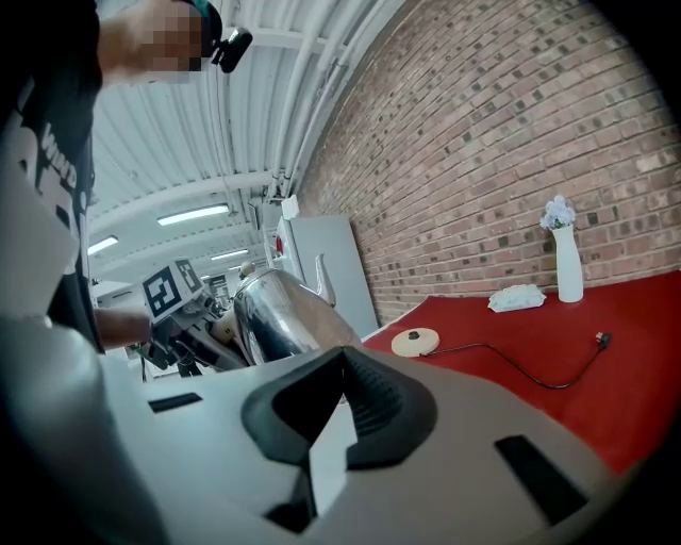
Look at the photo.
larger camera distance the surface at (x=417, y=349) or the surface at (x=245, y=319): the surface at (x=417, y=349)
larger camera distance the surface at (x=376, y=280) or the surface at (x=208, y=193): the surface at (x=208, y=193)
larger camera distance the surface at (x=277, y=151) or the surface at (x=214, y=220): the surface at (x=214, y=220)
the surface at (x=219, y=143) depth value: 1.34 m
line length the surface at (x=245, y=319) to the surface at (x=376, y=280): 1.19 m
